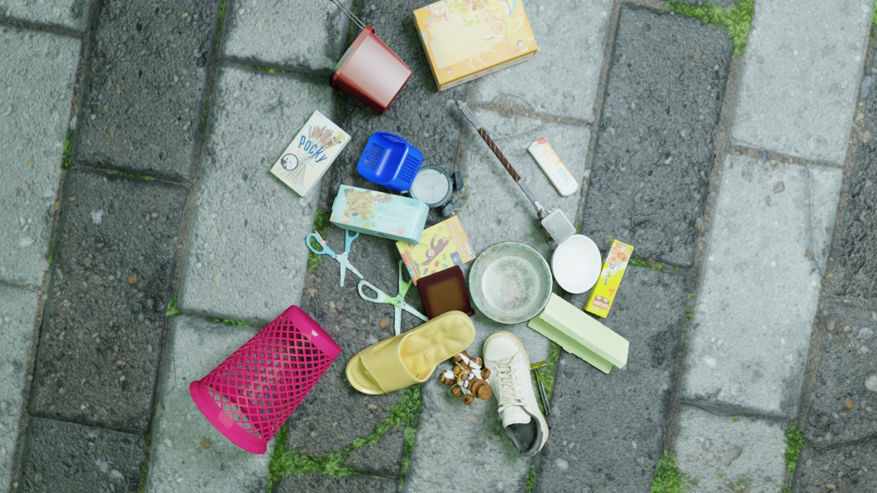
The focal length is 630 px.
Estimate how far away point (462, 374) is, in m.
1.14
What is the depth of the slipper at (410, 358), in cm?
117.9
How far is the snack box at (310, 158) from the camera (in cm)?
120.9
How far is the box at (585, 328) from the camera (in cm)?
120.3
